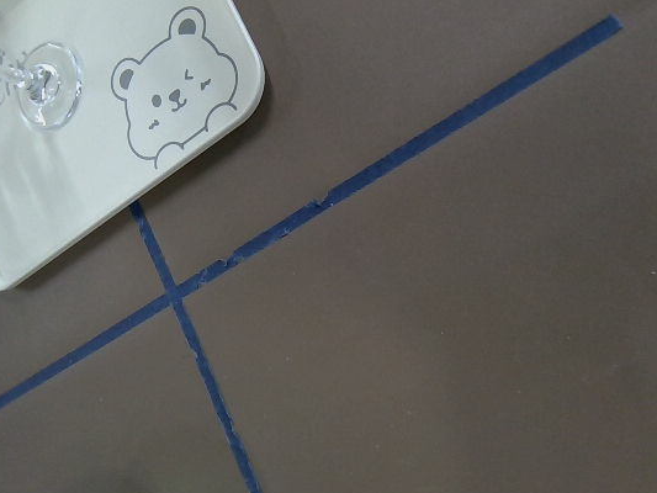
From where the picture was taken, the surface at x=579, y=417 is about 304 millimetres away.
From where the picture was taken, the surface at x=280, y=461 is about 373 millimetres away.
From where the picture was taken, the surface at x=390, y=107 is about 348 millimetres away.
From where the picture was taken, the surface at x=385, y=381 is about 347 millimetres away.
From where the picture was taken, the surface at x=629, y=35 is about 299 millimetres away.
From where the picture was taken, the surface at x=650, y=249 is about 293 millimetres away.
